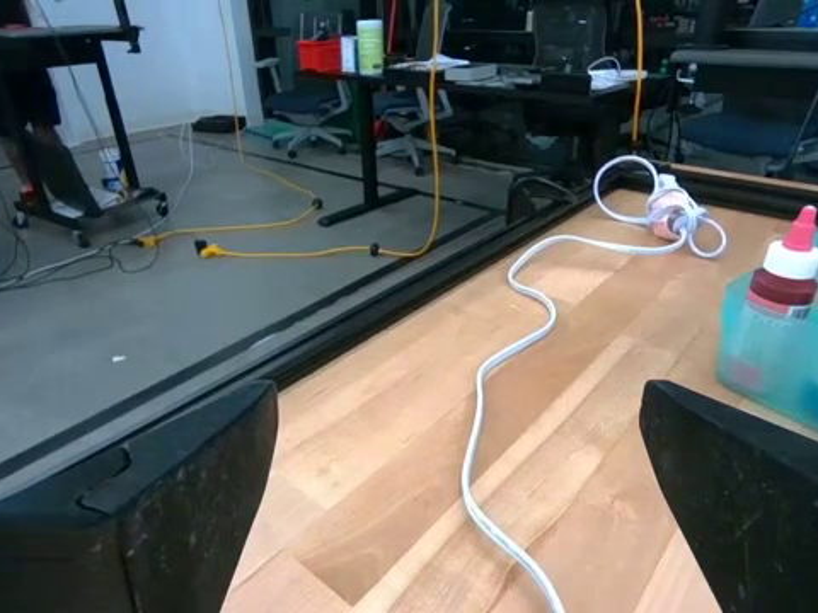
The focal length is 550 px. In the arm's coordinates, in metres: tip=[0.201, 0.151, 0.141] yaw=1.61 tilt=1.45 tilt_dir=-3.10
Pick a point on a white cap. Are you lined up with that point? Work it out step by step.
White cap: at (793, 264)
Spot straight below the gripper: below the picture
Gap right in the picture ≈ 0.209 m
Gap up in the picture ≈ 0.207 m
Picture right, in the arm's axes = (cos(yaw), sin(yaw)) = (cos(1.61), sin(1.61)) = (-0.039, 0.999)
Picture up, in the arm's axes = (-sin(yaw), cos(yaw)) = (-0.999, -0.039)
Move = gap right * picture right + gap up * picture up = 0.209 * (-0.039, 0.999) + 0.207 * (-0.999, -0.039) = (-0.215, 0.201) m
Goal = tip + move = (0.201, 0.151) + (-0.215, 0.201) = (-0.014, 0.352) m
Distance to move = sqrt((-0.215)^2 + 0.201^2) = 0.294 m
Lined up (within 0.02 m)? 0.294 >= 0.02, so no
